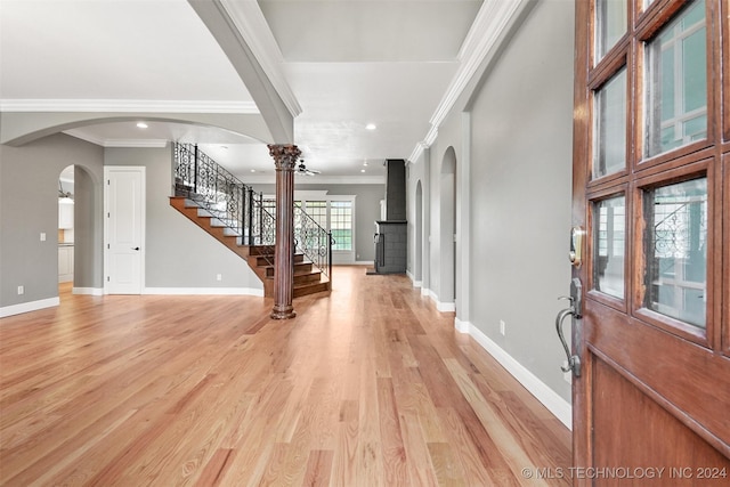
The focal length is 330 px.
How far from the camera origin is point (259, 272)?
19.6 feet

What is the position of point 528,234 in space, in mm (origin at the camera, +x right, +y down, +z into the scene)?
(1122, -63, 2279)

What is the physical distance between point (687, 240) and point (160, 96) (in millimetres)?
4988

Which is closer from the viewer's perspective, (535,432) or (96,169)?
(535,432)

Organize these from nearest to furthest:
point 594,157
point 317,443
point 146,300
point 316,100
1. point 594,157
2. point 317,443
3. point 316,100
4. point 146,300

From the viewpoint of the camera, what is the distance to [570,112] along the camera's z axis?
1.80 m

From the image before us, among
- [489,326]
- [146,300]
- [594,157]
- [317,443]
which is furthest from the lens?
[146,300]

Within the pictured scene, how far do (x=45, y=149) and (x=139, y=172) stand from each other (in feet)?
4.34

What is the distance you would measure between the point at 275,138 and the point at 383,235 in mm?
4901

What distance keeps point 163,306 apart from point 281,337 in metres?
2.76

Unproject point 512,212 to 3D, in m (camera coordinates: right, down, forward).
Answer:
(1.12, -0.23, 2.53)

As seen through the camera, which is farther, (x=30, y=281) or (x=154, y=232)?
(x=154, y=232)

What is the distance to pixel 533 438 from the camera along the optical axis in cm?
173

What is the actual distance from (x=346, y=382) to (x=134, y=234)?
5695 millimetres

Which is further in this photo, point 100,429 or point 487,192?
point 487,192

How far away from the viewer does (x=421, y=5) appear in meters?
2.99

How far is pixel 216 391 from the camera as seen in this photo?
2.27 metres

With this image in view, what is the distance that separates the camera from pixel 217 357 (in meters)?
2.94

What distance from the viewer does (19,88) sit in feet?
12.9

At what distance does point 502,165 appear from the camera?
2717 mm

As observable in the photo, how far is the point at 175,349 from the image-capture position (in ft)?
10.4

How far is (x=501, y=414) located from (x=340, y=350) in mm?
1550

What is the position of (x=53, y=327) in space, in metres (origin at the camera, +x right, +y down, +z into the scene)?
(-3.69, 1.00, 3.93)
